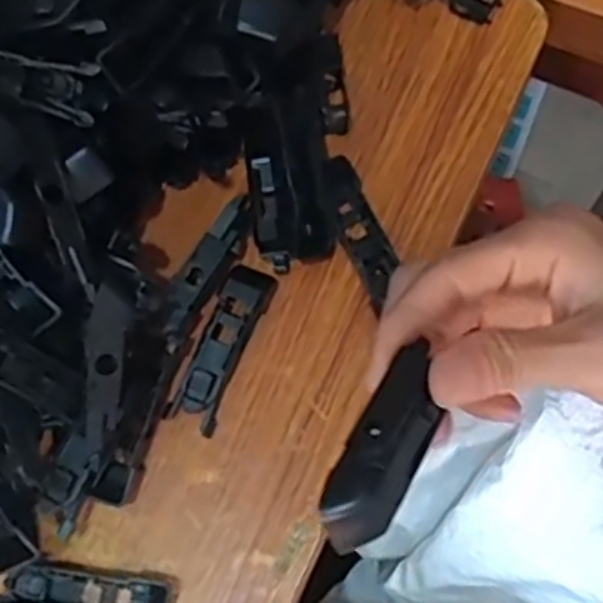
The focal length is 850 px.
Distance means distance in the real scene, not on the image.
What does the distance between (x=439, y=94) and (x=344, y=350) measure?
0.398ft

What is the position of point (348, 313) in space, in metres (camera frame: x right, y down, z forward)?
(0.019, 0.005, 0.340)

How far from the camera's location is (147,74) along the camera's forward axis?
0.990 ft

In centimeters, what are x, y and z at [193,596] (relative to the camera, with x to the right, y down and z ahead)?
(-4.0, 10.9, 30.9)

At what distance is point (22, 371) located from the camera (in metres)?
0.291

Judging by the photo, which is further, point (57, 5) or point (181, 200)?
point (181, 200)

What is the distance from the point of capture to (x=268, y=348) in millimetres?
338

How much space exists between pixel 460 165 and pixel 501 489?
0.477ft

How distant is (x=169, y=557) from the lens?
314 millimetres

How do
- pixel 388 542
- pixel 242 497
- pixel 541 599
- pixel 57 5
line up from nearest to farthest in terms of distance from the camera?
1. pixel 57 5
2. pixel 242 497
3. pixel 541 599
4. pixel 388 542

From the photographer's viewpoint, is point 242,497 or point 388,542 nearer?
point 242,497

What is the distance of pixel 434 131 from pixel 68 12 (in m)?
0.157

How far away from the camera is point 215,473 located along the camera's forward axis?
12.73 inches

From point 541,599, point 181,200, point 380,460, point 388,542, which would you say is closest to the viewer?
point 380,460

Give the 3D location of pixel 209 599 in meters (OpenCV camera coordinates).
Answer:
(-0.034, 0.110, 0.308)

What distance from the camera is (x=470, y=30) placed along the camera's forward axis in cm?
37.9

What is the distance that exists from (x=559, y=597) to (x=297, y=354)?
0.187m

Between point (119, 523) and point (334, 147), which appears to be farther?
point (334, 147)

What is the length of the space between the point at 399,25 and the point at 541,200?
27.49 inches

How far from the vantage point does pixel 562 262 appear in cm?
25.3

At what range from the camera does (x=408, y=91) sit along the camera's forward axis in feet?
1.223

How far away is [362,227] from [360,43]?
3.53 inches

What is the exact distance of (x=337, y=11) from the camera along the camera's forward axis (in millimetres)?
385
